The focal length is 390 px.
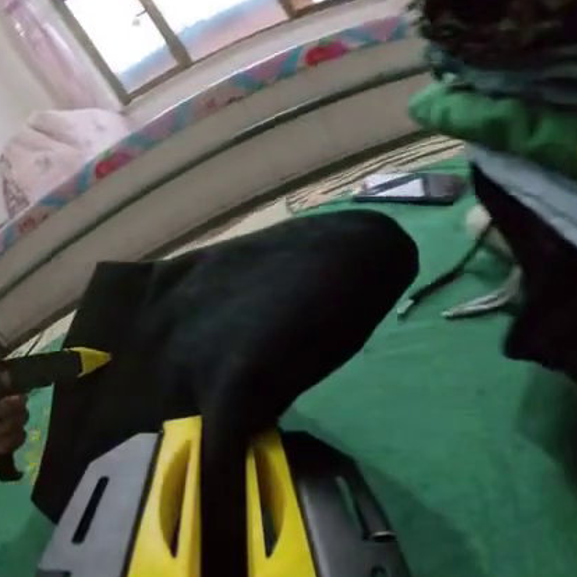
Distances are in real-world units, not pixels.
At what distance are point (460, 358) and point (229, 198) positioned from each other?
1378 millimetres

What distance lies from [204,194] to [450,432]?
4.799 feet

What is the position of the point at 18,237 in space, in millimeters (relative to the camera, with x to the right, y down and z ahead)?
(-1164, -310, 1522)

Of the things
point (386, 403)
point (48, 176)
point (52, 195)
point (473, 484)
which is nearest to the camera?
point (473, 484)

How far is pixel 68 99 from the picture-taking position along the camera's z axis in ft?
10.701

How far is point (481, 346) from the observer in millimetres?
352

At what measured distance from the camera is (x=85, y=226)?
1.558 metres

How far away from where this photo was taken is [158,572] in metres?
0.057

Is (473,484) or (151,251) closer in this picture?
(473,484)

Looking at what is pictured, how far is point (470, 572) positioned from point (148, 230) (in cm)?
164.0

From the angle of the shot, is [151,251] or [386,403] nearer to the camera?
[386,403]

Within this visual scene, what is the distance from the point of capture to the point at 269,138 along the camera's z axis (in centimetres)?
151.5

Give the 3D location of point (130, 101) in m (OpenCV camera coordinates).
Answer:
(-1.406, -1.899, 3.531)

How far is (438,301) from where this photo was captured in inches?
16.98

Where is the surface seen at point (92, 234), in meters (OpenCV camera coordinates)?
(-0.814, -0.272, 1.577)

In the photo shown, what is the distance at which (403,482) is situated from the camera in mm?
260

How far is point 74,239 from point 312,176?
1.014 m

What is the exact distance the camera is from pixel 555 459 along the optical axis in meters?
0.233

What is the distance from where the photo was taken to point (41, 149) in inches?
95.06

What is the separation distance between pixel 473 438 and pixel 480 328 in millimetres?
132

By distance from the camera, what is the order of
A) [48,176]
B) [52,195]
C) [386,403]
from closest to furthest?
[386,403] → [52,195] → [48,176]

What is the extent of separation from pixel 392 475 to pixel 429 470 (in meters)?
0.029

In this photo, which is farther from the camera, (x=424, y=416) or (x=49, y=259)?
(x=49, y=259)
